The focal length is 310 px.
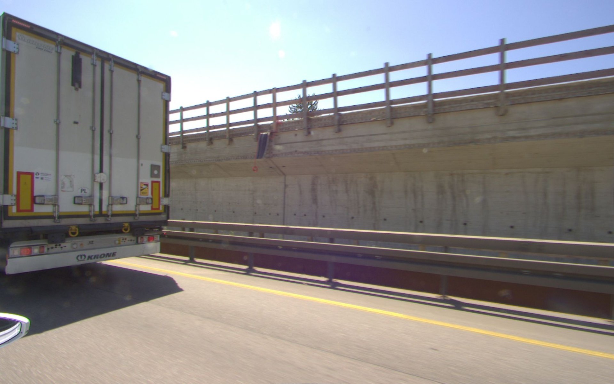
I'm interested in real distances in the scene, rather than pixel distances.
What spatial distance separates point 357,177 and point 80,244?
7795 mm

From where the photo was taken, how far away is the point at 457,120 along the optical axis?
800 centimetres

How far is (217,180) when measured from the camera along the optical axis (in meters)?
13.9

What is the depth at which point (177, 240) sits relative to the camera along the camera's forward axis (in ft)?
25.4

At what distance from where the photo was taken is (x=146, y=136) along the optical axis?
19.0ft

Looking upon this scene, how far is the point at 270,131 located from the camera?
36.1 ft

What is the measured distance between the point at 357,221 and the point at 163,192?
642 centimetres

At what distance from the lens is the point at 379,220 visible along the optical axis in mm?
10204

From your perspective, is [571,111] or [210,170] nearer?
[571,111]

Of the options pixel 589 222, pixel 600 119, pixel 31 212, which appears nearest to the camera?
pixel 31 212

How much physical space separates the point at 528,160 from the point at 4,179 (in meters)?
10.3

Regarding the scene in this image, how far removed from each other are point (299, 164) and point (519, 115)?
642cm

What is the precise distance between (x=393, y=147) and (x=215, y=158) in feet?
23.4

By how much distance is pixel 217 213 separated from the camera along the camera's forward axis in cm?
1401

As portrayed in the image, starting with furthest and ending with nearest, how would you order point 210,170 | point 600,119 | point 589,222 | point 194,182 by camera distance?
1. point 194,182
2. point 210,170
3. point 589,222
4. point 600,119

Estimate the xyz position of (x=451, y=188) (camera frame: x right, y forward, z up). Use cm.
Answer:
(415, 907, 25)

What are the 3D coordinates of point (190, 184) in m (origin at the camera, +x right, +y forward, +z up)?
(-5.55, 14.86, 0.60)

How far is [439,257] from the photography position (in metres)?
9.29

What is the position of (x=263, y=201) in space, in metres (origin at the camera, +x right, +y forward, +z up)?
(-1.78, 12.63, -0.14)

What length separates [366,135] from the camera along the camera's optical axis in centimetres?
923

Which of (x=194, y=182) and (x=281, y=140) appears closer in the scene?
(x=281, y=140)

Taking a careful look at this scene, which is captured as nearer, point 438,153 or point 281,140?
point 438,153

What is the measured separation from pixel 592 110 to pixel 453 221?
389 cm
